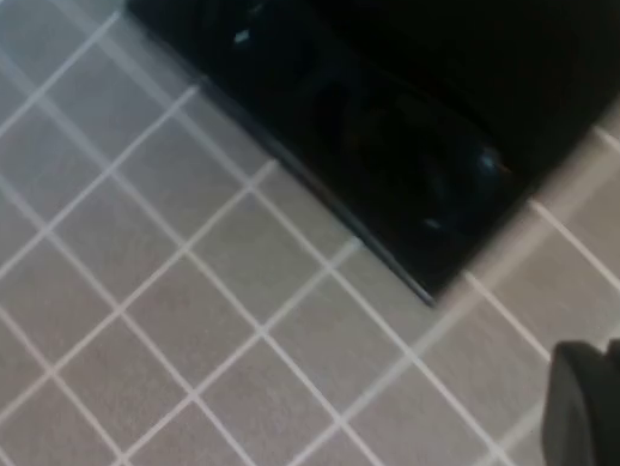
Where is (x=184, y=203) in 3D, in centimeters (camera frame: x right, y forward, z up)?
(-5.4, 31.0, 1.3)

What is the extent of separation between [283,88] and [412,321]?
0.356ft

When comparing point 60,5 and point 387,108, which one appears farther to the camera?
point 60,5

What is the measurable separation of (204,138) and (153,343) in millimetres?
90

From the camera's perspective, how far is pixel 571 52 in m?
0.269

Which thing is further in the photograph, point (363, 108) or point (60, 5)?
point (60, 5)

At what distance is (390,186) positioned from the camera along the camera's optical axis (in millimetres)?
278

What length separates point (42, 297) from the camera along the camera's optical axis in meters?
0.312

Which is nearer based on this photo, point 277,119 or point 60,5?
point 277,119

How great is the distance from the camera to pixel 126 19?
0.325 metres

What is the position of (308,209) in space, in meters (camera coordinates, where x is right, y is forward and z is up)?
(-0.001, 0.303, 0.010)

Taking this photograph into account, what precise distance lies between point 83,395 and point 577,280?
0.684ft

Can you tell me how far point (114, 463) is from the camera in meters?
0.298

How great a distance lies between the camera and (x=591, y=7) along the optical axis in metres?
0.269

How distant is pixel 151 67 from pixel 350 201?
0.111 m

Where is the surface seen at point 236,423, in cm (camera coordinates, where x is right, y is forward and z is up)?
(-3.0, 29.4, -7.8)

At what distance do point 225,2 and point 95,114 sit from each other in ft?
0.247

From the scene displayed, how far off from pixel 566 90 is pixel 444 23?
0.176 ft

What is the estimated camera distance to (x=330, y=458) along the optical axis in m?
0.288

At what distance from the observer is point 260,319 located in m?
0.299

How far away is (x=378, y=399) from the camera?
289mm
